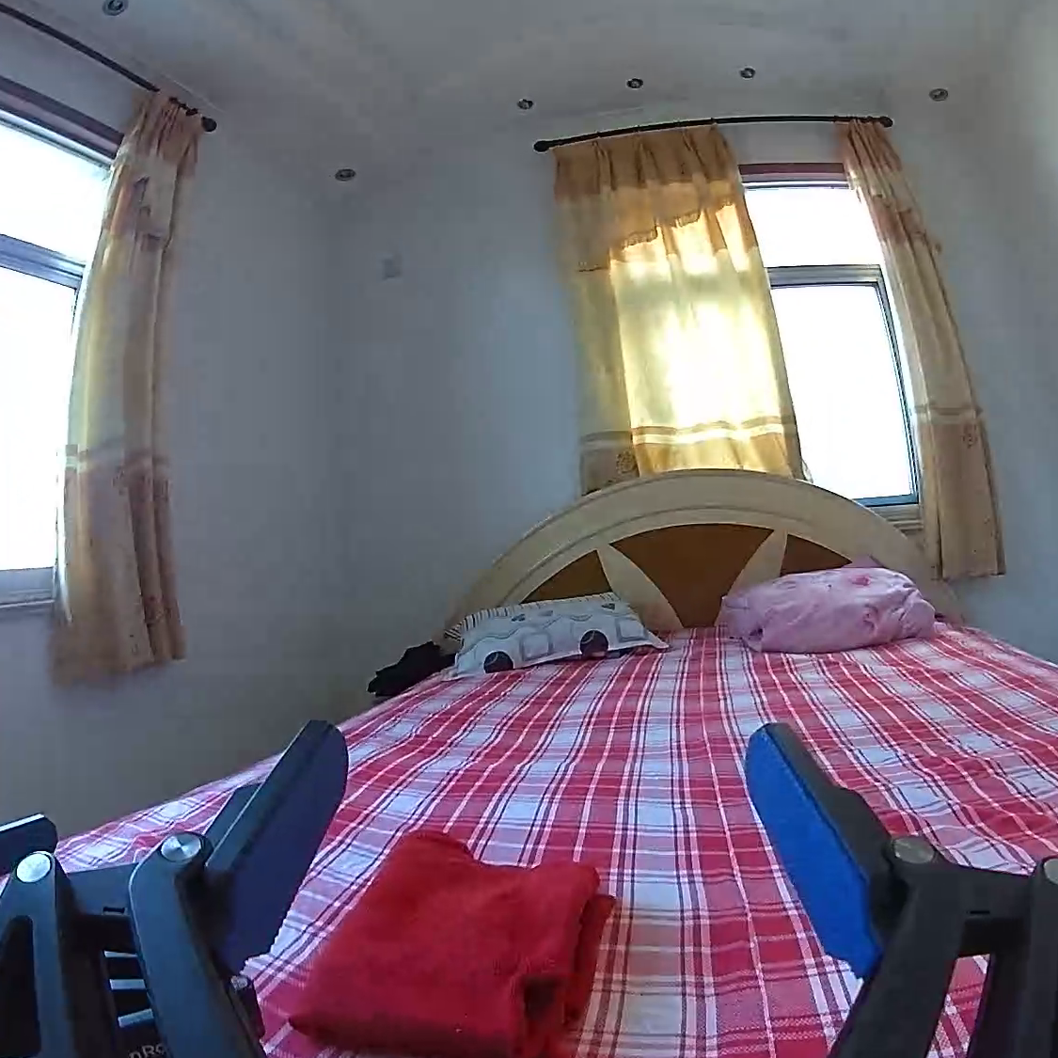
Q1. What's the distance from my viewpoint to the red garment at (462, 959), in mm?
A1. From where the picture was taken, the red garment at (462, 959) is about 337mm away.

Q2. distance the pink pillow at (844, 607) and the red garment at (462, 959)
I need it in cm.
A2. The distance from the pink pillow at (844, 607) to the red garment at (462, 959) is 139.4cm.

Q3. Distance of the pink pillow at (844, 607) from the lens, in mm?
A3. From the lens, the pink pillow at (844, 607) is about 1414mm away.

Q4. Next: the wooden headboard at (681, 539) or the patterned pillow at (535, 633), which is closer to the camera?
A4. In the comparison between the wooden headboard at (681, 539) and the patterned pillow at (535, 633), the closer to the camera is the patterned pillow.

